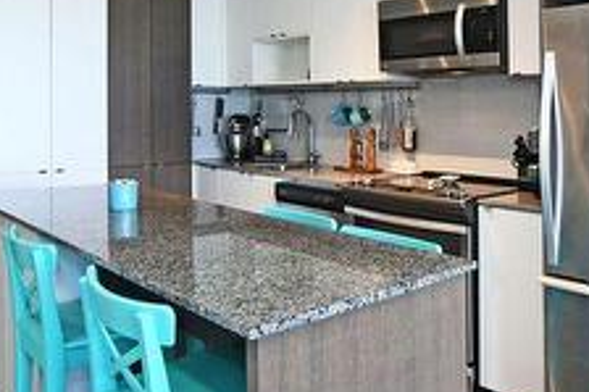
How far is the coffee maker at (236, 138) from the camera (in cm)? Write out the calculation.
Edge pixels: (238, 113), (240, 163)
Physical span ≈ 36.9 cm
Span in pixels = sqrt((240 - 238)^2 + (163 - 113)^2) = 50 px
Focal length ≈ 630 px
Distance = focal length * physical span / span in pixels = 630 * 36.9 / 50 = 464.9 cm
